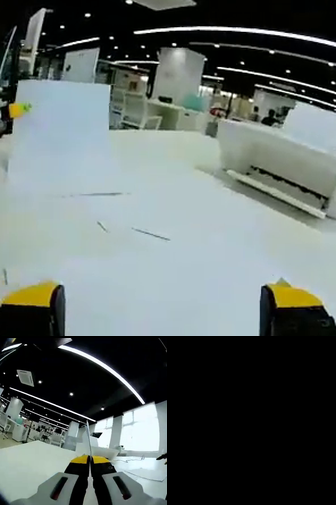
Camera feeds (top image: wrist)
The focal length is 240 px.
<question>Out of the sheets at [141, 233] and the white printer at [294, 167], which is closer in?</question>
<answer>The sheets</answer>
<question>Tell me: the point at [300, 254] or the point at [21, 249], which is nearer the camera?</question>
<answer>The point at [21, 249]</answer>
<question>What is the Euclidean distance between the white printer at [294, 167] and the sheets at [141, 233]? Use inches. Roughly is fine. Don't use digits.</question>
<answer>Seventeen inches</answer>
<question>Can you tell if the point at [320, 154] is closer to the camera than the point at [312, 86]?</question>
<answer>Yes</answer>
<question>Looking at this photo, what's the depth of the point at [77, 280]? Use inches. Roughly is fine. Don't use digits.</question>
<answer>Eight inches</answer>
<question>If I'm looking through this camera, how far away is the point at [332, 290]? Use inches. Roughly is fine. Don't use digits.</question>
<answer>Nine inches</answer>
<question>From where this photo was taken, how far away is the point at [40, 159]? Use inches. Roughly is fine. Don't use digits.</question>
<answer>Seventeen inches</answer>
